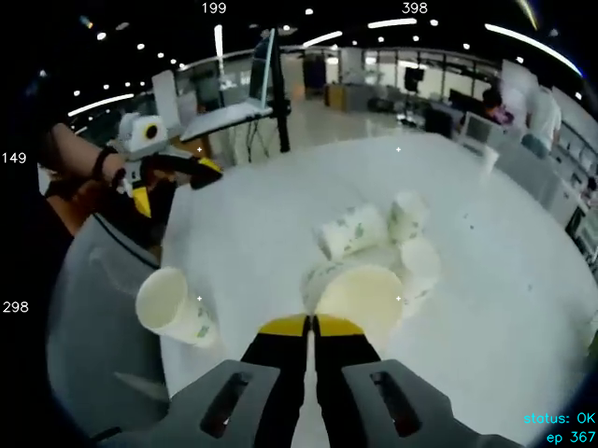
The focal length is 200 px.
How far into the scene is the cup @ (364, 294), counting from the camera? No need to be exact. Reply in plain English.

That's 121 millimeters.

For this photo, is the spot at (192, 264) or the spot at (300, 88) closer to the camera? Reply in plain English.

The closer one is the spot at (192, 264).

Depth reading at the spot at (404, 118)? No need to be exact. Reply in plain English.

Depth: 3800 millimeters.

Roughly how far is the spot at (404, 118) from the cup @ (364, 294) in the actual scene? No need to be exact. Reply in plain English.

About 5037 millimeters apart.

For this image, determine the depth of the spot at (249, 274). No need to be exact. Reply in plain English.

Depth: 279 millimeters.

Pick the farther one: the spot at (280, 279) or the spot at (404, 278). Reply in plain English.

The more distant is the spot at (280, 279).

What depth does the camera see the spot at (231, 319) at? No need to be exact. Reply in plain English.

Its depth is about 226 millimeters.

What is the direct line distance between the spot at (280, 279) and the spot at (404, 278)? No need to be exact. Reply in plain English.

Roughly 165 millimeters.

